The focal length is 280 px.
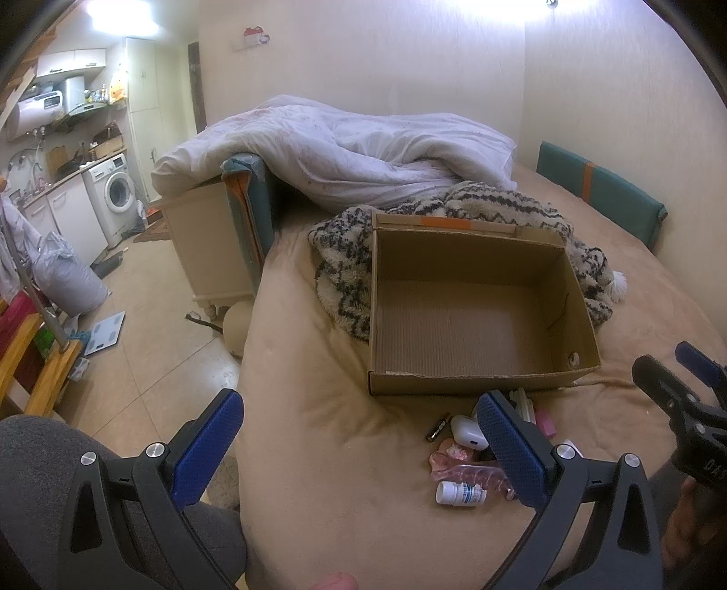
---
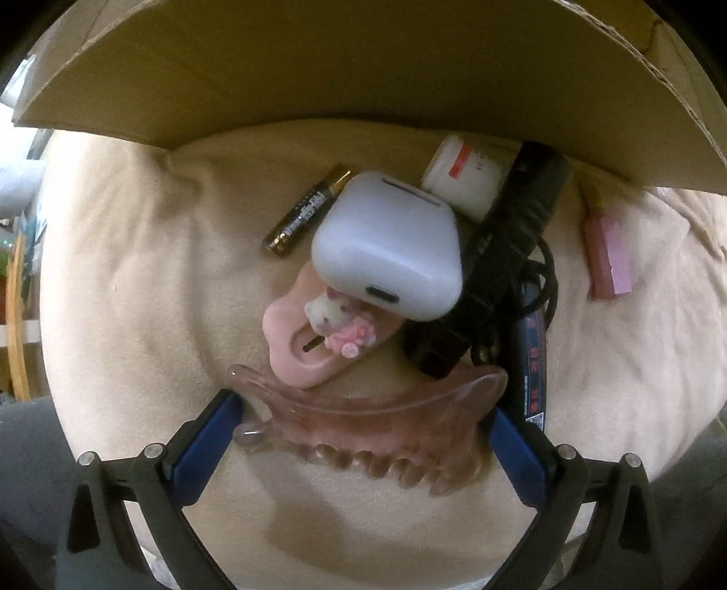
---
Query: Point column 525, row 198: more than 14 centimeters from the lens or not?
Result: no
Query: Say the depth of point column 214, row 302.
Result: 9.3 centimeters
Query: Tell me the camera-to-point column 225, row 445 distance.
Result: 8.5 centimeters
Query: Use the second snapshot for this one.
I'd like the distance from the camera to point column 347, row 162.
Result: 9.1 centimeters
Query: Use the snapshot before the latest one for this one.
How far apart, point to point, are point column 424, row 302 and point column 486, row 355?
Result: 11.8 centimeters
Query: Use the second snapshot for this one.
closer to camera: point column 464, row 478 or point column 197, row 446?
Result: point column 197, row 446
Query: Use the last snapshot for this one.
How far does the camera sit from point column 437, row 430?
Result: 9.0 centimeters
